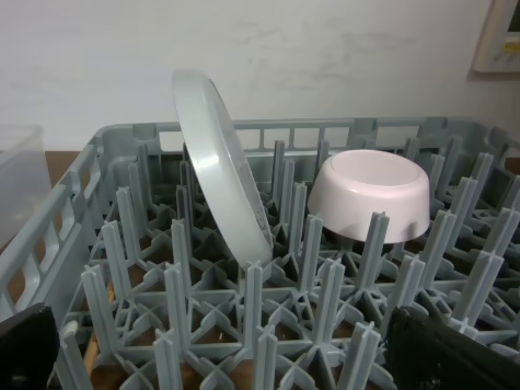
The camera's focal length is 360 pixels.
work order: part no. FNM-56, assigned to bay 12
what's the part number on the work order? the part number is FNM-56.
Determine if the end effector, advanced 60 millimetres along its pointing direction, would still be short of the plate at pixel column 220, row 161. Reply YES or NO. YES
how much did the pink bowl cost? can't tell from the photo
How far off is the rack at pixel column 94, row 171 from the hand's fingertips? A rough figure will do. Write numbers in words. three hundred thirty-eight millimetres
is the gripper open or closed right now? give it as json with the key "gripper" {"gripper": "open"}
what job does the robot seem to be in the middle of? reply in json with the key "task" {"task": "loading or unloading a dish rack"}
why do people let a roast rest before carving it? resting lets the juices settle back into the meat so less runs out when it's cut.
Looking at the image, how far left or right of the fingertips is the plate at pixel column 220, row 161? A rough figure will do. Write numbers in words. left by two millimetres
